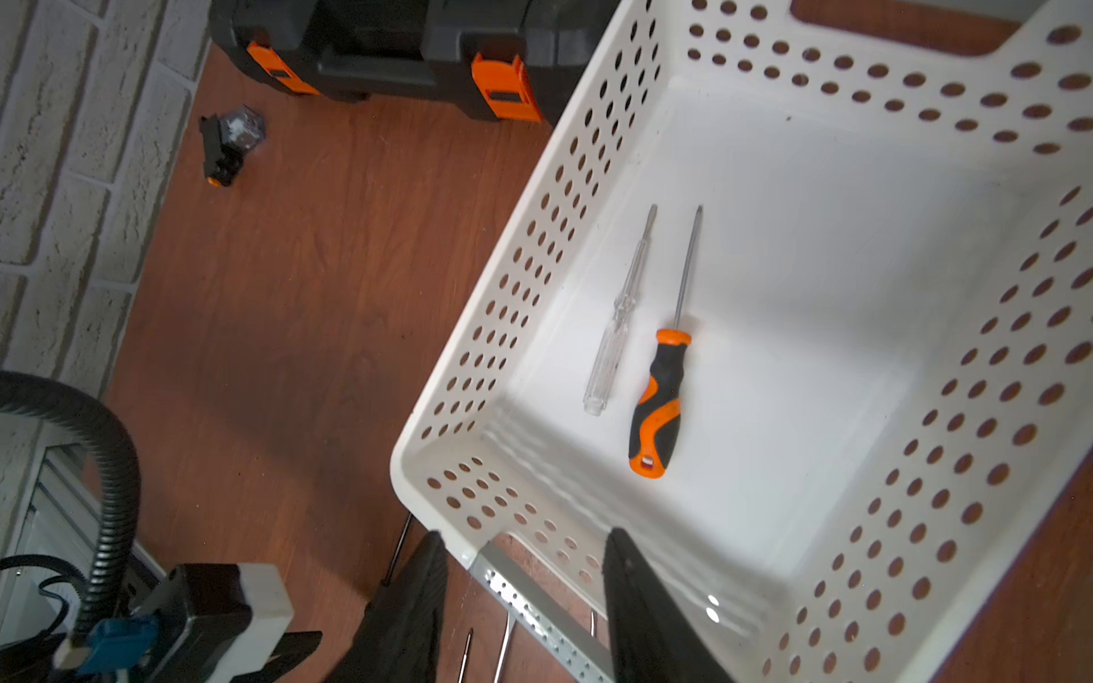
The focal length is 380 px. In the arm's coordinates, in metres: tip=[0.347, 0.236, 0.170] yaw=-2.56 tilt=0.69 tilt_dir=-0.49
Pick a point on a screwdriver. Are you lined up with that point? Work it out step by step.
Screwdriver: at (654, 428)
Going straight down, the gripper lands at: (615, 449)
Error right in the picture ≈ 0.024 m
Error up in the picture ≈ 0.015 m
Picture right, in the arm's axes = (cos(yaw), sin(yaw)) = (cos(-2.56), sin(-2.56)) = (-0.836, -0.549)
Picture up, in the arm's axes = (-sin(yaw), cos(yaw)) = (0.549, -0.836)
Move = error right * picture right + error up * picture up = 0.024 * (-0.836, -0.549) + 0.015 * (0.549, -0.836) = (-0.012, -0.026) m
Goal = tip + move = (0.347, 0.236) + (-0.012, -0.026) = (0.335, 0.210) m
Length of the move = sqrt((-0.012)^2 + (-0.026)^2) = 0.029 m
Lined up (within 0.02 m)? 0.029 >= 0.02, so no
